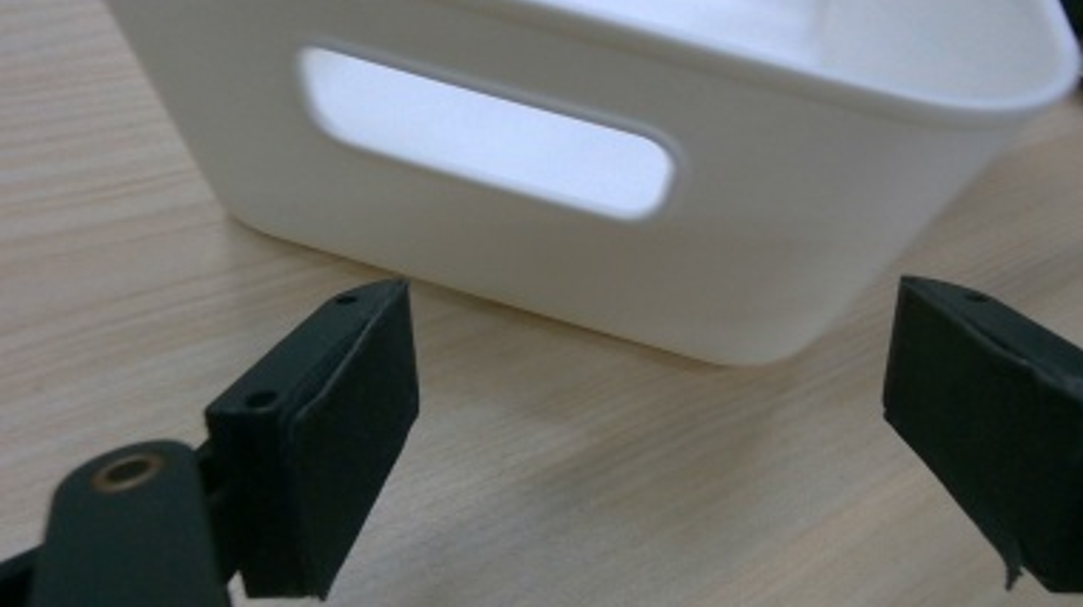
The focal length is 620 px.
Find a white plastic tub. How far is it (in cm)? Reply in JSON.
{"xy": [636, 126], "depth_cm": 10.8}
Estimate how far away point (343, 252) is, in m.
0.169
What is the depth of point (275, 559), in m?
0.066
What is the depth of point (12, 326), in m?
0.146
